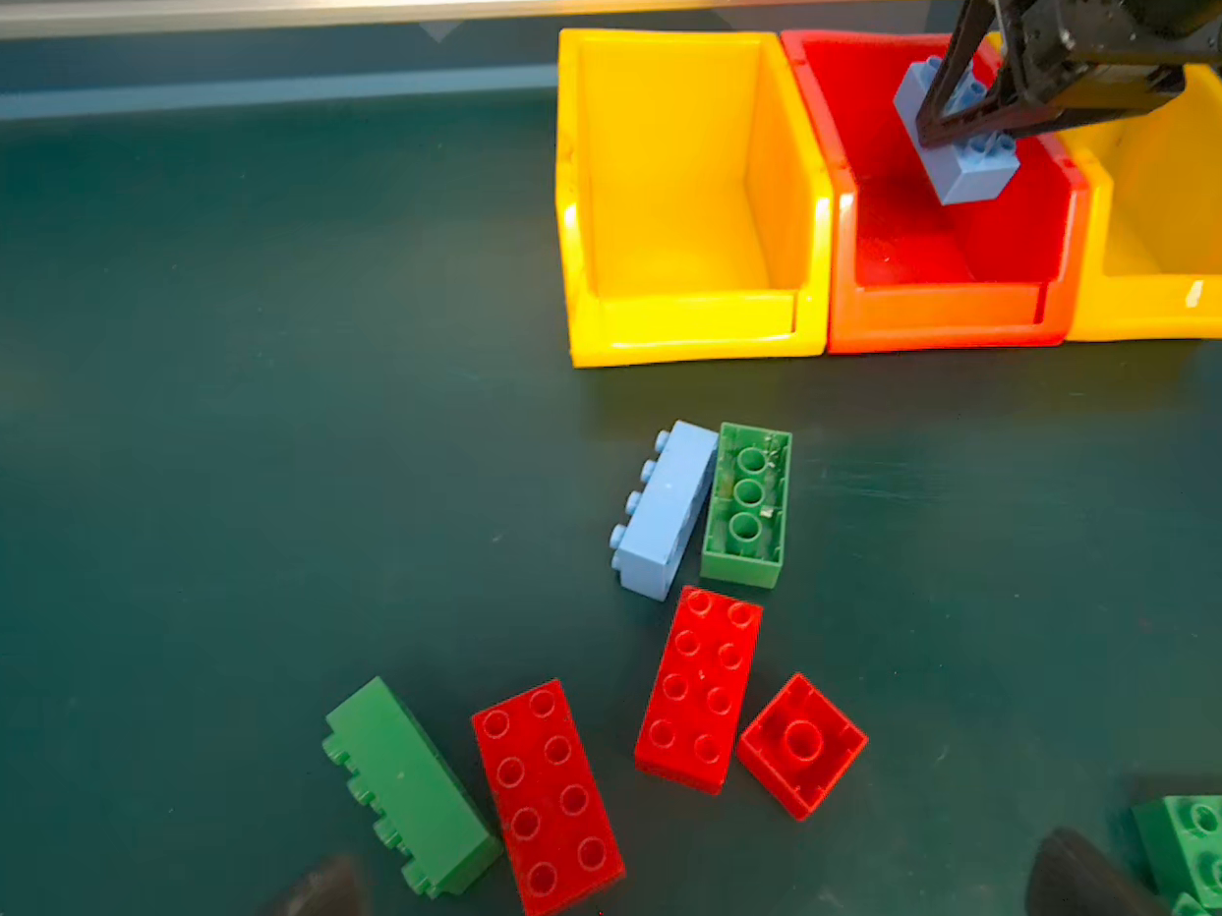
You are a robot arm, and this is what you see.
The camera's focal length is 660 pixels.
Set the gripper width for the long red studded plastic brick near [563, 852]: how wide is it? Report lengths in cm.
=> Looks like 3.1 cm.
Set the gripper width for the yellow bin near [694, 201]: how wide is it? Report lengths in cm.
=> Looks like 11.8 cm.
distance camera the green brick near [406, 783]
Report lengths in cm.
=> Approximately 20.3 cm.
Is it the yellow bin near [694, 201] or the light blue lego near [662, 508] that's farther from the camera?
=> The yellow bin sits farther back.
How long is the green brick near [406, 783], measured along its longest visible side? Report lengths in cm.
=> I'd say 6.7 cm.
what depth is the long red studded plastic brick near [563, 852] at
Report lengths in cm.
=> Looks like 20.4 cm.
